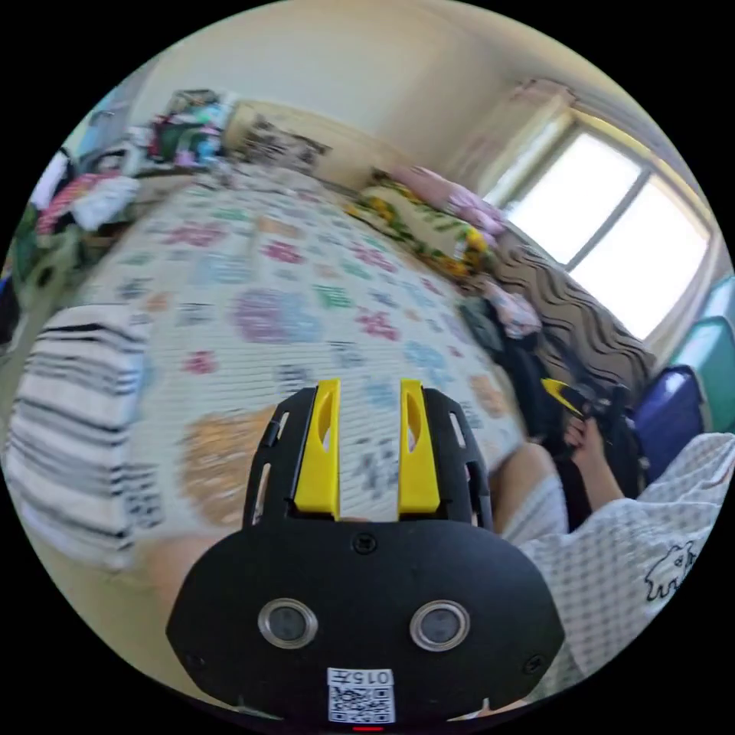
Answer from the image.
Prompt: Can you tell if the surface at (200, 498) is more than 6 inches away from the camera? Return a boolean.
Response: true

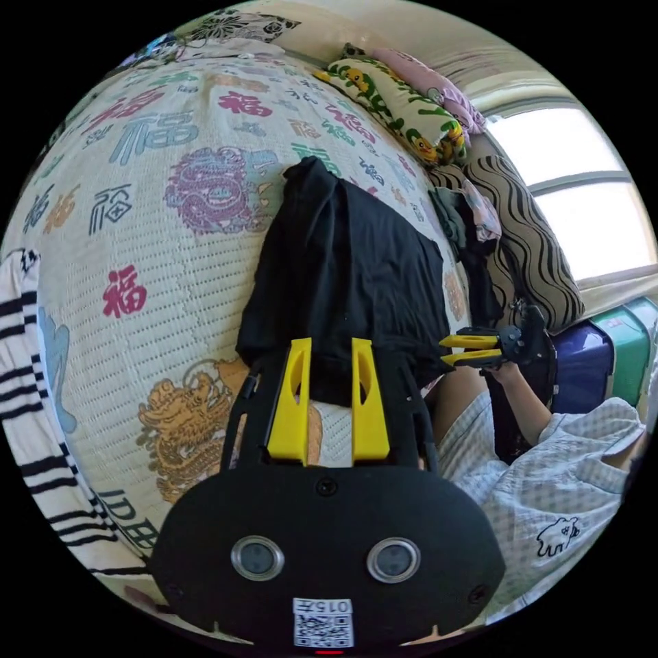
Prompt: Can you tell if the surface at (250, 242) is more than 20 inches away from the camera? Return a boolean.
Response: false

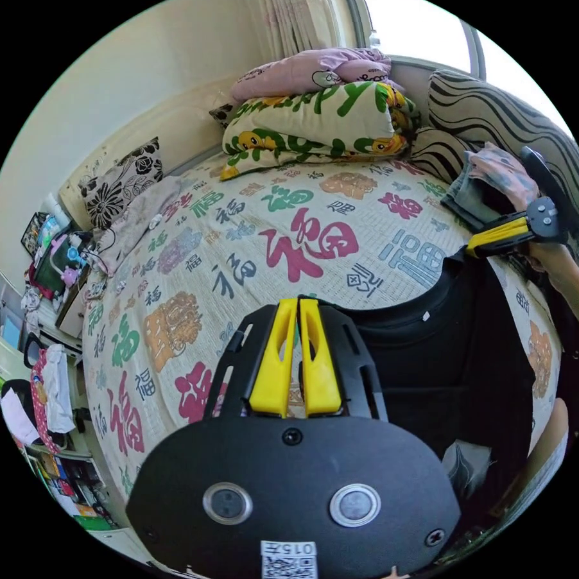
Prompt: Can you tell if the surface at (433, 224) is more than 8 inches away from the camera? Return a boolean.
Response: true

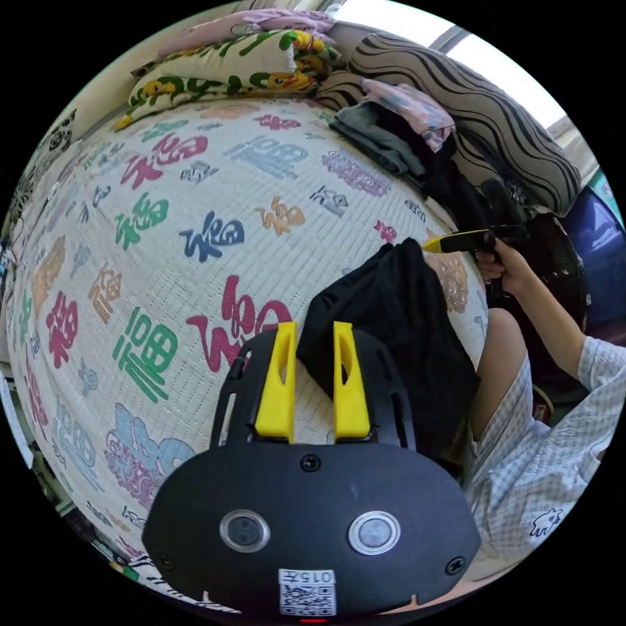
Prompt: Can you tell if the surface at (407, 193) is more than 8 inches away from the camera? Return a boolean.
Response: true

